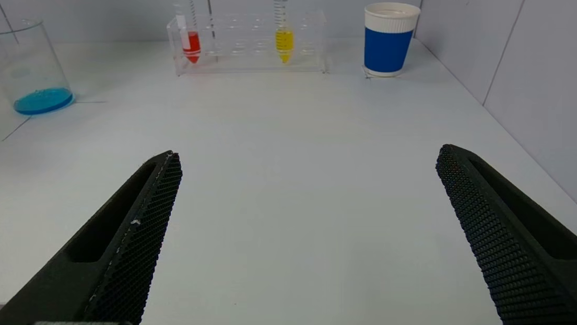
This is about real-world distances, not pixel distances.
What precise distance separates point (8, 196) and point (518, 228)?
1.312ft

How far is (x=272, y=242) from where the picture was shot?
271 millimetres

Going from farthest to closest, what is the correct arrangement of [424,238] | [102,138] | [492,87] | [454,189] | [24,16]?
[24,16] > [492,87] > [102,138] > [424,238] > [454,189]

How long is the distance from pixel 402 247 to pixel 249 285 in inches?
4.81

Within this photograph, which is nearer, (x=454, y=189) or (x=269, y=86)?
(x=454, y=189)

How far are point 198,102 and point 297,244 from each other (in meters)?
0.28

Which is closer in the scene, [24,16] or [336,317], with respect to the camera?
[336,317]

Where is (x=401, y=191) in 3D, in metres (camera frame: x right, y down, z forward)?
(0.105, 0.027, 0.318)

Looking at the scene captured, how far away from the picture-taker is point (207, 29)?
2.137ft

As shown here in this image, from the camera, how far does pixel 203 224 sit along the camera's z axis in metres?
0.29

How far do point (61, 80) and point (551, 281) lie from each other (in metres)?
0.55

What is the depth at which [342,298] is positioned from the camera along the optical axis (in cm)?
23.1

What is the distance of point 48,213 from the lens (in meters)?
0.30

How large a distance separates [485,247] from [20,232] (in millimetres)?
340

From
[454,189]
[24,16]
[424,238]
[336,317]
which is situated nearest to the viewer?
[454,189]

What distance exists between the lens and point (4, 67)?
1.319 feet

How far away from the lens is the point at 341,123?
41.9cm

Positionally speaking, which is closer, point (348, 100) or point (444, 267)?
point (444, 267)

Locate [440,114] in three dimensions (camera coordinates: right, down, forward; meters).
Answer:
(0.193, -0.060, 0.434)

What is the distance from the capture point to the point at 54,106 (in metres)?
0.45

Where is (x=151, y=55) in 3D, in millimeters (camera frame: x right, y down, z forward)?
(-249, -194, 616)

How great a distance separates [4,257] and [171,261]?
5.26 inches

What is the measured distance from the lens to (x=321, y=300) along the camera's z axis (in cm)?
23.0
